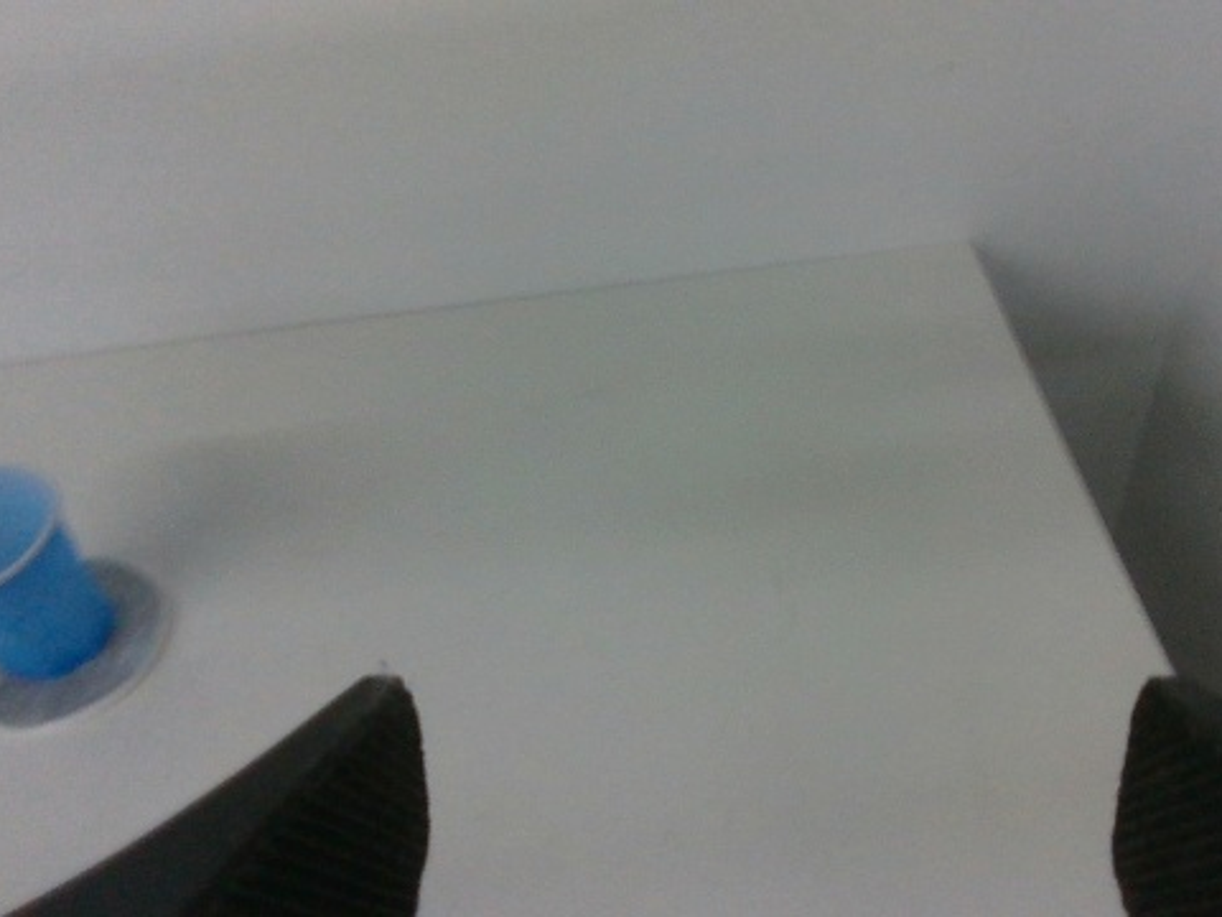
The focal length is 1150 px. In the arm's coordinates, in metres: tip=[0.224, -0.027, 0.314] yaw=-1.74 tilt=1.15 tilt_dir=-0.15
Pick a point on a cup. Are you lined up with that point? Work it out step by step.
Cup: at (1, 574)
Going straight down, the gripper lands: below the picture
Offset right in the picture: about -0.302 m
Offset up in the picture: about 0.235 m
Picture right, in the arm's axes = (cos(yaw), sin(yaw)) = (cos(-1.74), sin(-1.74)) = (-0.168, -0.986)
Picture up, in the arm's axes = (-sin(yaw), cos(yaw)) = (0.986, -0.168)
Move = offset right * picture right + offset up * picture up = -0.302 * (-0.168, -0.986) + 0.235 * (0.986, -0.168) = (0.282, 0.258) m
New position = tip + move = (0.224, -0.027) + (0.282, 0.258) = (0.506, 0.231) m
Length of the move = sqrt(0.282^2 + 0.258^2) = 0.382 m
Lined up (within 0.02 m)? 0.382 >= 0.02, so no
